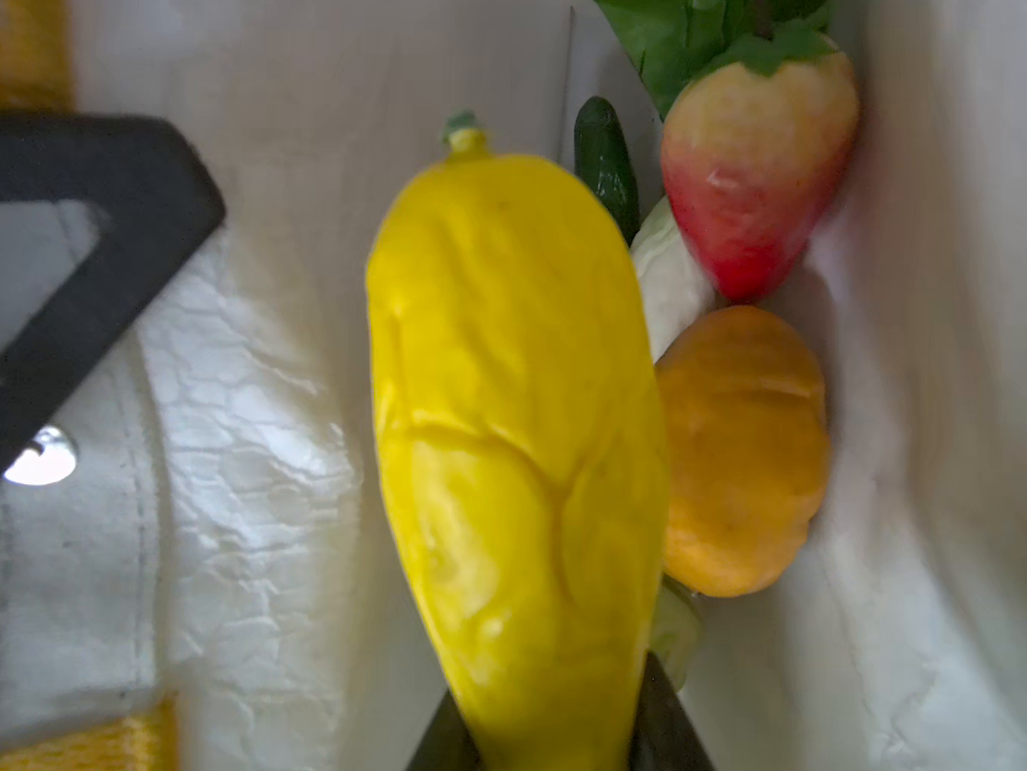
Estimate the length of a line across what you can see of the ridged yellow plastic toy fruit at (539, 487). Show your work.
Physical size ~ 3.6 cm
Opposite edges: (385, 503), (668, 475)
Size in the image = sqrt((668 - 385)**2 + (503 - 475)**2) = 284 px
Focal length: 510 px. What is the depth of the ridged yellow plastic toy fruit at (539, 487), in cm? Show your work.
Depth = focal length * physical size / size in the image = 510 * 3.6 / 284 = 6.5 cm
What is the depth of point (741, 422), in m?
0.146
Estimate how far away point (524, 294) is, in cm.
6.0
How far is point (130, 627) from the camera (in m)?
0.105
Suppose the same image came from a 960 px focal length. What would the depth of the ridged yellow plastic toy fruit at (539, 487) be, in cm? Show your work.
Depth = focal length * physical size / size in the image = 960 * 3.6 / 284 = 12.2 cm
